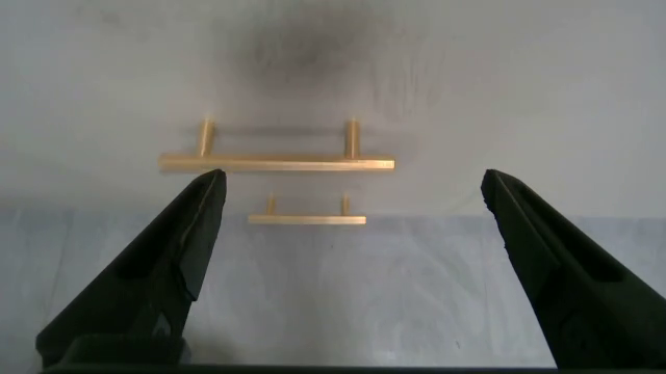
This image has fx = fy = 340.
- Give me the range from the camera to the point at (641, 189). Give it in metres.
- 0.381 metres
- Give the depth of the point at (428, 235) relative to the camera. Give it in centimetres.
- 66.1 centimetres
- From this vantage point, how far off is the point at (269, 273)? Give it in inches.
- 24.7 inches
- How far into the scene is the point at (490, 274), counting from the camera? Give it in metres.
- 0.649 metres
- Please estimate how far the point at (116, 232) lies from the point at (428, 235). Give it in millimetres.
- 591 millimetres
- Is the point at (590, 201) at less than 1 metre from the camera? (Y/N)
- Y
